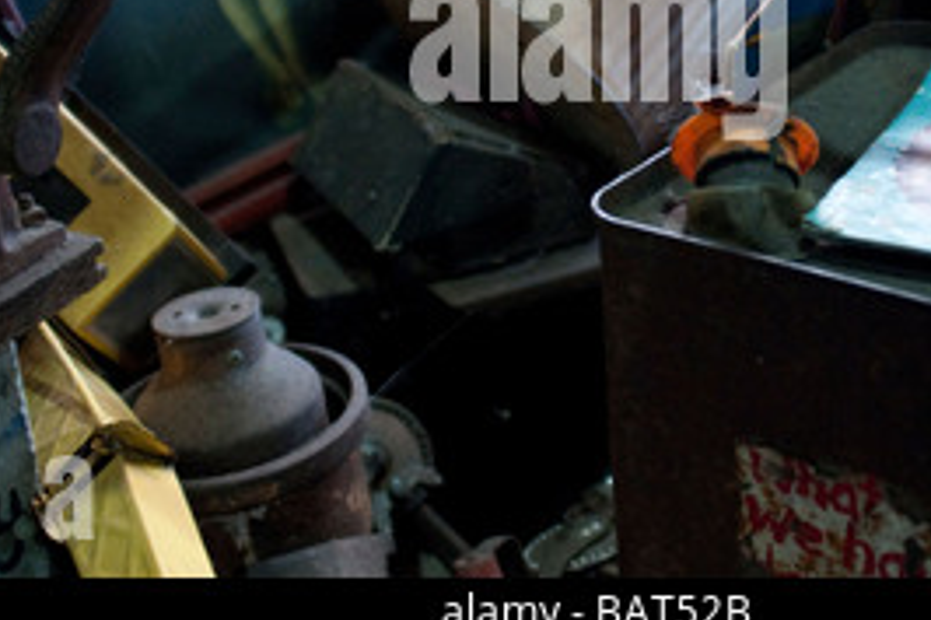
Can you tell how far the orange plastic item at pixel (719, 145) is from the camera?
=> 19.6 inches.
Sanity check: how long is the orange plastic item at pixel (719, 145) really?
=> 1.9 inches.
